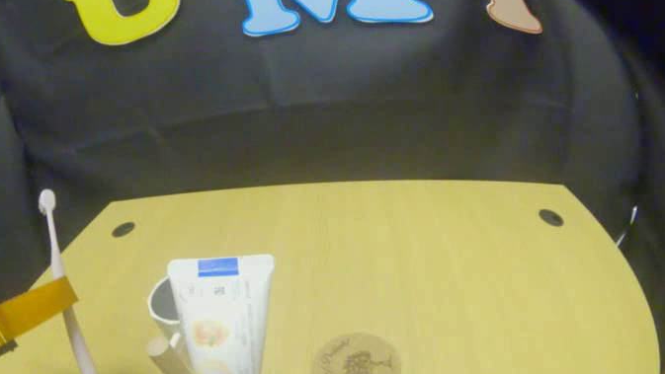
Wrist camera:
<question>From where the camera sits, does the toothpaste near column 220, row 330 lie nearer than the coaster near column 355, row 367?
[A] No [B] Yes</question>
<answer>B</answer>
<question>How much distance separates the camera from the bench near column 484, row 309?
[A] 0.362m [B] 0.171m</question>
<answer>A</answer>
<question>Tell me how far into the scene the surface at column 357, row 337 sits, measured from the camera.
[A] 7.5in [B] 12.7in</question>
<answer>B</answer>
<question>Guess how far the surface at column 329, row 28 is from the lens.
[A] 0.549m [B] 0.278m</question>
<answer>A</answer>
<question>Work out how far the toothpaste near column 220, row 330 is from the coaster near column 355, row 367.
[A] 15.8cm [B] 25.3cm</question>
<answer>B</answer>
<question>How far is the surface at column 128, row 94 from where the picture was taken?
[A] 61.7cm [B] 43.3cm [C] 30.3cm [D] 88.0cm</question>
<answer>A</answer>
